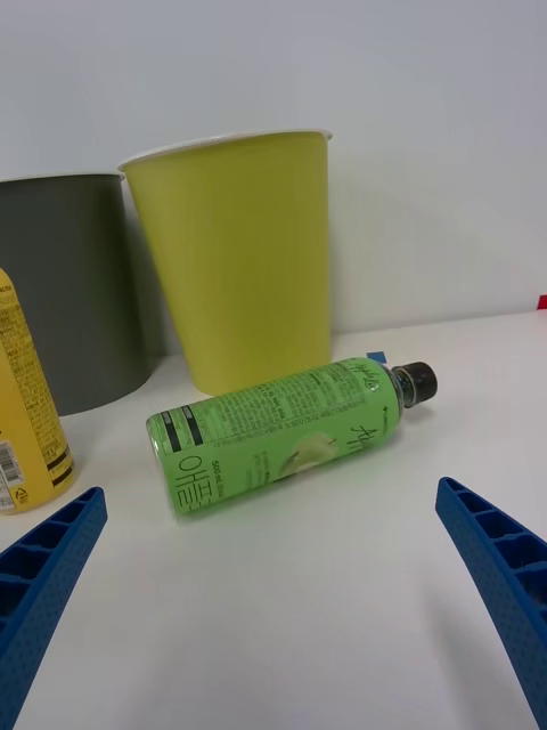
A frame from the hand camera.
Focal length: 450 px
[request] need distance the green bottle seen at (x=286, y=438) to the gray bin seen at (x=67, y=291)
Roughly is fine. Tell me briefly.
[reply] approx 28 cm
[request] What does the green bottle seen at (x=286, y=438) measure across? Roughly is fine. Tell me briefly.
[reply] 6 cm or so.
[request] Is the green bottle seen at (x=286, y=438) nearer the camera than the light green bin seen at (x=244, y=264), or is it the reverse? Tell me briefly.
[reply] Closer: the green bottle
